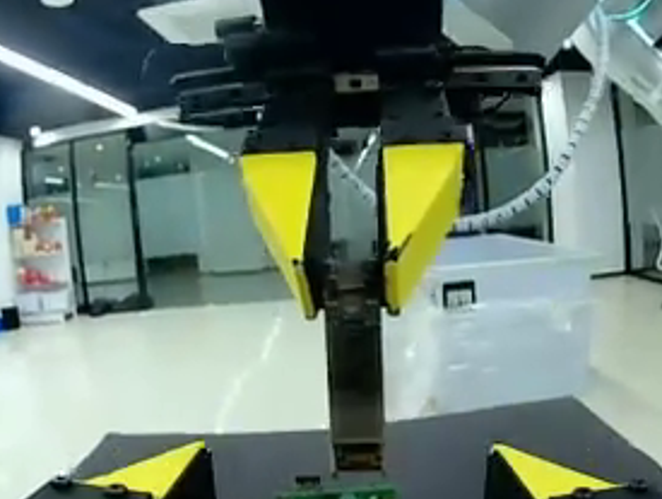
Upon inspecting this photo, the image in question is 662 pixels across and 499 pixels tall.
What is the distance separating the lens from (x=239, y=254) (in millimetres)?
5587

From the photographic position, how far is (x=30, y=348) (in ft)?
14.036

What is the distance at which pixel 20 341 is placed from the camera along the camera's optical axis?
4.540 metres

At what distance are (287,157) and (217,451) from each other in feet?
1.874

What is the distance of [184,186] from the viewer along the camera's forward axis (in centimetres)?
561.7

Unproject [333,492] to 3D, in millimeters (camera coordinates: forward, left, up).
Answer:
(242, 0, -126)

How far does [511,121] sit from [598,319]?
2.522 meters

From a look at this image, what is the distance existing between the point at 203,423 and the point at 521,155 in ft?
14.483

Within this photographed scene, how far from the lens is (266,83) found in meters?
0.177

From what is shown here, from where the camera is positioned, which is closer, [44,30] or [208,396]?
[208,396]

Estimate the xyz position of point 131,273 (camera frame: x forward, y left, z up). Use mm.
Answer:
(5570, 2323, -266)

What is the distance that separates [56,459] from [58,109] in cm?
445.8

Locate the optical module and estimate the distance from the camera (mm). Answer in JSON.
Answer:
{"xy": [352, 379], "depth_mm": 116}

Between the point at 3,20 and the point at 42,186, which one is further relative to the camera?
the point at 42,186

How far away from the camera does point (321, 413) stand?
255.4 centimetres

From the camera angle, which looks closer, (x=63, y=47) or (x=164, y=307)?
(x=63, y=47)

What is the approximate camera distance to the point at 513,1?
288 mm

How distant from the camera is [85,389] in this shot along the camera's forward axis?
3.111 meters
